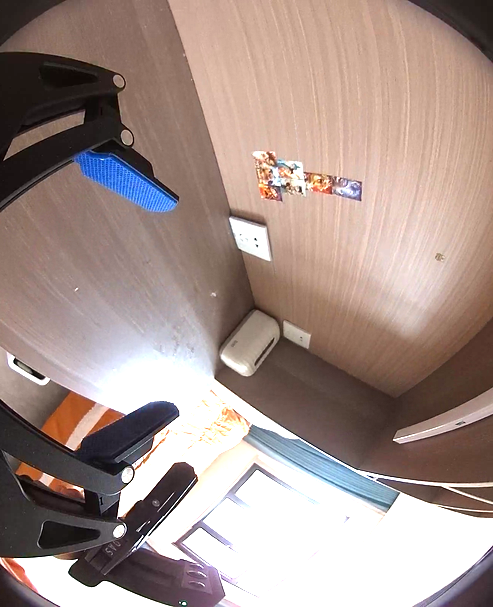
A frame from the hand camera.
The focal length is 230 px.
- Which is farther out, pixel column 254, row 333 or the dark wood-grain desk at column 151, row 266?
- Pixel column 254, row 333
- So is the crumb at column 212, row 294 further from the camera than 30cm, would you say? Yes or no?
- Yes
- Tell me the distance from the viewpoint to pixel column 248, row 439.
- 224.5cm
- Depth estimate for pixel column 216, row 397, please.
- 127.0cm
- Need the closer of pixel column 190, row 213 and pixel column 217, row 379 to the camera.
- Pixel column 190, row 213
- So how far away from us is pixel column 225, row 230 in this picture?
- 44.2cm
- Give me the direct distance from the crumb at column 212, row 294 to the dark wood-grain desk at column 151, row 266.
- 18.0cm
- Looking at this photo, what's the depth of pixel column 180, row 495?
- 11.6cm
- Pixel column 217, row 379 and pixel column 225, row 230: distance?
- 44.0cm
